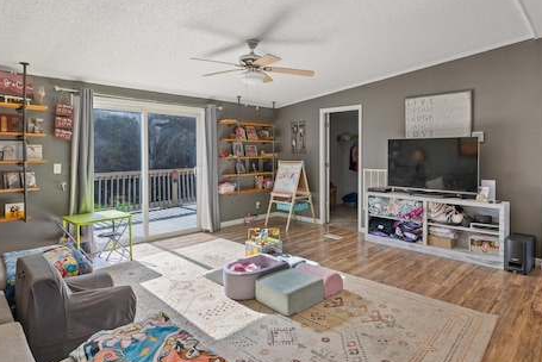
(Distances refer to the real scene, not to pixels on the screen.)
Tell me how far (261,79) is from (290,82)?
2026 millimetres

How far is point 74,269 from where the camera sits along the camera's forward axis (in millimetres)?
2947

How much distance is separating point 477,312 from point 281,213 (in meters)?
4.54

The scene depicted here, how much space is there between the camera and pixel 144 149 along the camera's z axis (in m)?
5.30

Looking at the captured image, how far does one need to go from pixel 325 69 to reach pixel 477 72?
1.99 metres

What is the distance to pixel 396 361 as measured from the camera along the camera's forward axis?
7.27 feet

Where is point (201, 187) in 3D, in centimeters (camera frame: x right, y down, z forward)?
(-113, 9, 598)

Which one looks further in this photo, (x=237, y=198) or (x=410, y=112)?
(x=237, y=198)

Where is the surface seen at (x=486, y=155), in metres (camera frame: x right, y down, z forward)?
(2.78, -0.33, 4.06)

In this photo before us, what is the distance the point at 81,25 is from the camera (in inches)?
117

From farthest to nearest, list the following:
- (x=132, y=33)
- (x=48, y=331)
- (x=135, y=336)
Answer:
1. (x=132, y=33)
2. (x=48, y=331)
3. (x=135, y=336)

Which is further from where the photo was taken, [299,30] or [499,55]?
[499,55]

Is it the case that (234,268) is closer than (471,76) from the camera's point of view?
Yes

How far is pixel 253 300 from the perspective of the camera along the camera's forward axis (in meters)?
3.25

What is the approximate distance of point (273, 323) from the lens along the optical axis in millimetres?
2803

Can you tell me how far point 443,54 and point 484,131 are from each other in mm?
1140

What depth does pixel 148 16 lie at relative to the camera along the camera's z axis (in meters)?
2.82

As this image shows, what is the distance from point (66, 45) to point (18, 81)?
1132 mm

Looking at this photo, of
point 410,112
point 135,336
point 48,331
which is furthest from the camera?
point 410,112

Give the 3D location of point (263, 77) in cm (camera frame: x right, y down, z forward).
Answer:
(-6, -105, 339)

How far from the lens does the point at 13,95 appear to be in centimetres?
410

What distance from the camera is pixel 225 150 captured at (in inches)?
247

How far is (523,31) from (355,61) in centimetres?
192
